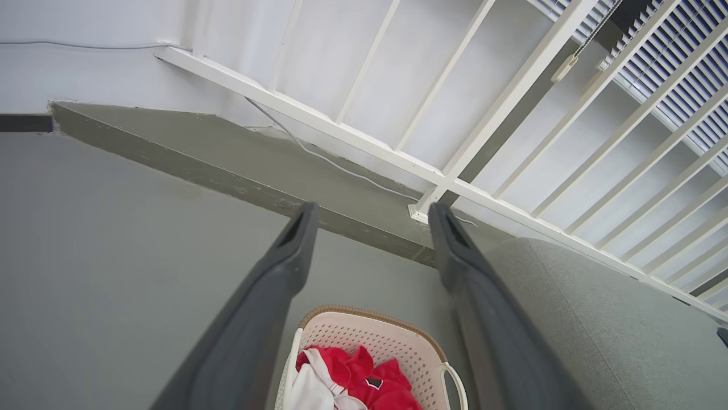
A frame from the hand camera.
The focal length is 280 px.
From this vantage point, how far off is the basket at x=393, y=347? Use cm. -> Approx. 53 cm.
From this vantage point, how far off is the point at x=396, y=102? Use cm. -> Approx. 97 cm.
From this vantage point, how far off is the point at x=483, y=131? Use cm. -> Approx. 78 cm.
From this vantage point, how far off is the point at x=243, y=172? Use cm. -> Approx. 71 cm.
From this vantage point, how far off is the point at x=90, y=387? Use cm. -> Approx. 35 cm.
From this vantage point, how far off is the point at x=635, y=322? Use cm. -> Approx. 48 cm.
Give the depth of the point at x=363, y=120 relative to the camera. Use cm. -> Approx. 101 cm.
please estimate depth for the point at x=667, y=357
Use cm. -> Approx. 43 cm.
